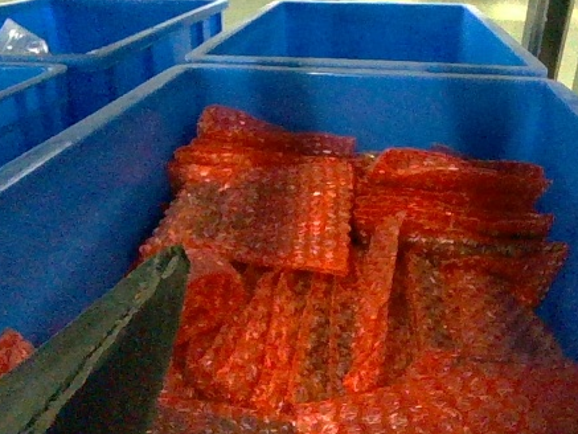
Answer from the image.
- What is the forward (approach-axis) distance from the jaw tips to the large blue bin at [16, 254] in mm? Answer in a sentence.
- In the gripper's forward direction, the gap from the tips to the large blue bin at [16, 254] measures 122 mm.
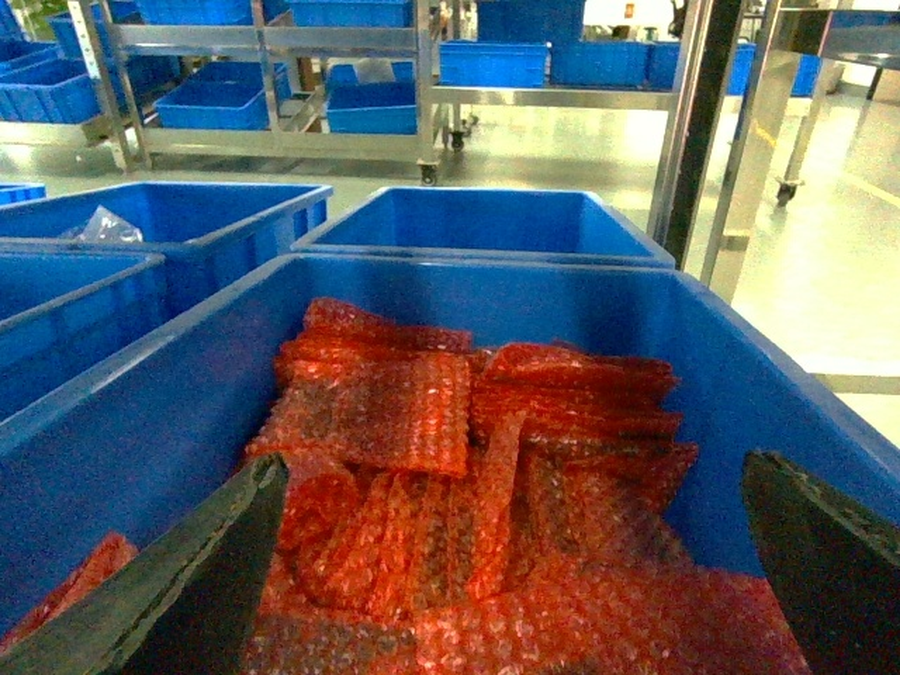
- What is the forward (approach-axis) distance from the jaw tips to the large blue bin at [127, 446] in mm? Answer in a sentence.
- In the gripper's forward direction, the gap from the tips to the large blue bin at [127, 446] measures 132 mm.
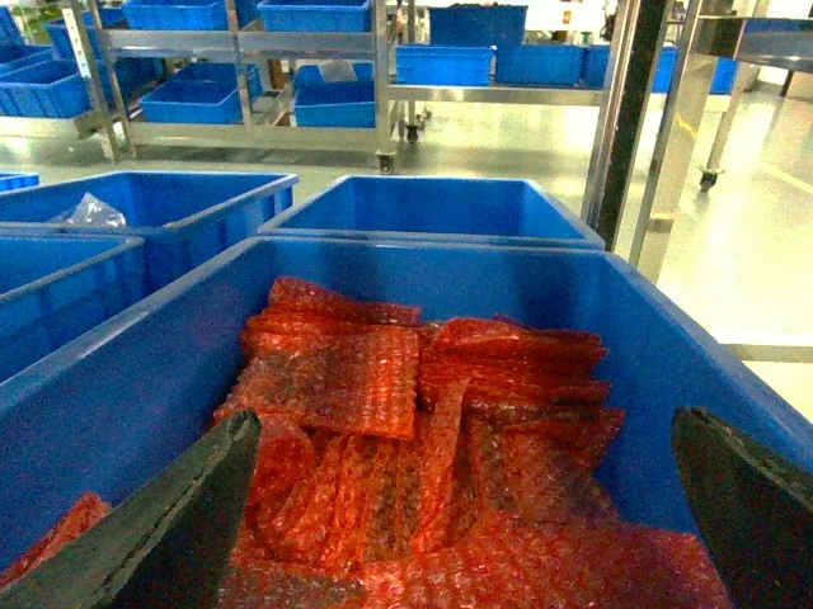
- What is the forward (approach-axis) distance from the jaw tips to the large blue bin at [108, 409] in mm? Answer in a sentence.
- In the gripper's forward direction, the gap from the tips to the large blue bin at [108, 409] measures 131 mm.
